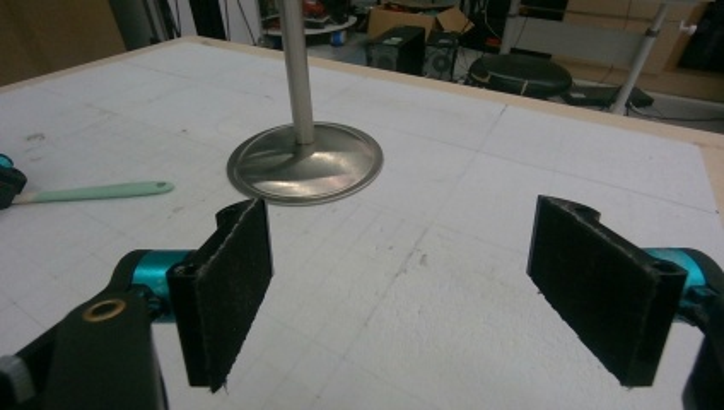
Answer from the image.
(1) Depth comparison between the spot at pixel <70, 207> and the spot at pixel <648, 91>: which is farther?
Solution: the spot at pixel <648, 91>
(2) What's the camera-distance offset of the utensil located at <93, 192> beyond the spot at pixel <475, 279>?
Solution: 0.069 metres
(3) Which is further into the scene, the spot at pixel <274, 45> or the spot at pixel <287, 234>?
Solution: the spot at pixel <274, 45>
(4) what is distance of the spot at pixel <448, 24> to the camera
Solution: 2.580 metres
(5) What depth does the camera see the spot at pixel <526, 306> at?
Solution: 0.226 metres
